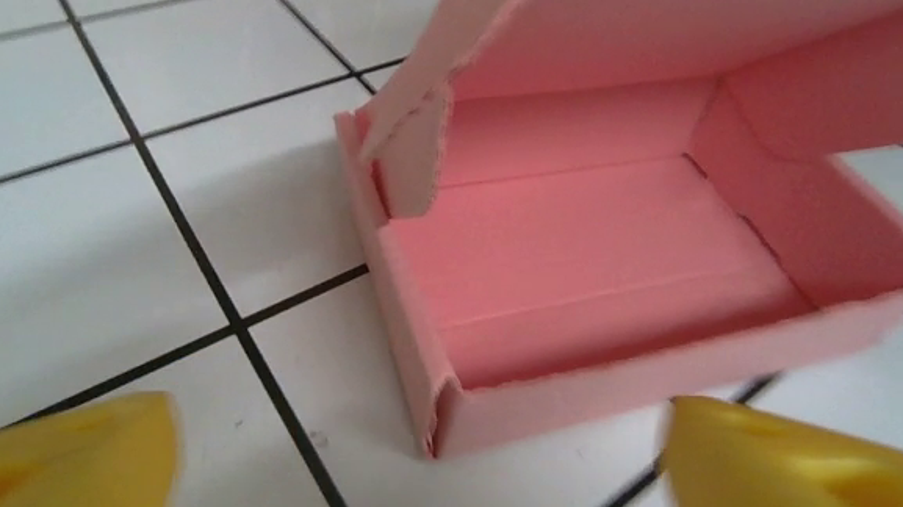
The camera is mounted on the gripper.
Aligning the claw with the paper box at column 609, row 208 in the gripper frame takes 2.9 inches right and 1.4 inches down.
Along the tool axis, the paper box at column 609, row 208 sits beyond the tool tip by 5.6 inches.
